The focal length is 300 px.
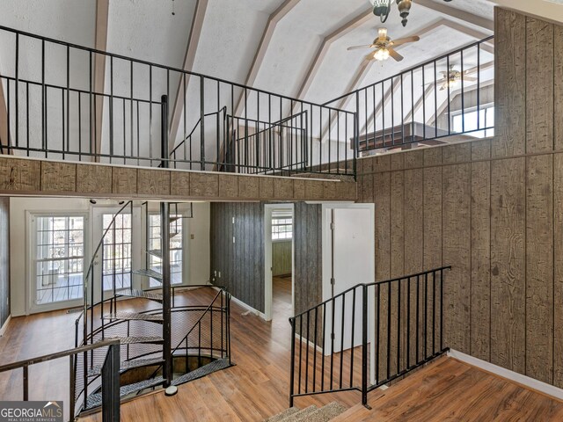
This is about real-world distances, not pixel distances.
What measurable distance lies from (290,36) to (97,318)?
6234 mm

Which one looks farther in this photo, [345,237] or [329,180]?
[345,237]

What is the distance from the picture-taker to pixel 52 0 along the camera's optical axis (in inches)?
148

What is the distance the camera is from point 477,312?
2.70 m

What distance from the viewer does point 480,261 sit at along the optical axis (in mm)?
2680

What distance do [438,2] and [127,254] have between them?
24.6ft

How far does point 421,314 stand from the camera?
3111 millimetres

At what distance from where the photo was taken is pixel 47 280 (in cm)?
634

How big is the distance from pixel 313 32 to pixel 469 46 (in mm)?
3262

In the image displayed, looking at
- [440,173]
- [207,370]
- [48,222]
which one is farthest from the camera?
[48,222]

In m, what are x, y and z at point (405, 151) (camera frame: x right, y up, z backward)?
(1.31, 0.62, -3.19)

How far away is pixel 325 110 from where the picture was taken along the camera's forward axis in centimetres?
719

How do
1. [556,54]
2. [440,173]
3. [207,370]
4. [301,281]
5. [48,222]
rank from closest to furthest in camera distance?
[556,54], [440,173], [207,370], [301,281], [48,222]

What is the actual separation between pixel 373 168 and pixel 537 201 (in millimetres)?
1561

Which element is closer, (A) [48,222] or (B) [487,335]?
(B) [487,335]

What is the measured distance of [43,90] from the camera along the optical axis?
78.0 inches

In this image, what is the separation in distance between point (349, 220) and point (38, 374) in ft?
15.0

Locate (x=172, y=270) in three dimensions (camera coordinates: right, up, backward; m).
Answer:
(-2.80, -1.53, -7.81)

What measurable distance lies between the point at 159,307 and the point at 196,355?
8.72 feet

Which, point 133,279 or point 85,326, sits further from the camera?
point 133,279

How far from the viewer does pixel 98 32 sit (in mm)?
3988

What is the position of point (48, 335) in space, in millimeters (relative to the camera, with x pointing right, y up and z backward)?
(-3966, -2122, -5176)

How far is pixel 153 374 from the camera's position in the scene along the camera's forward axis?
414 centimetres
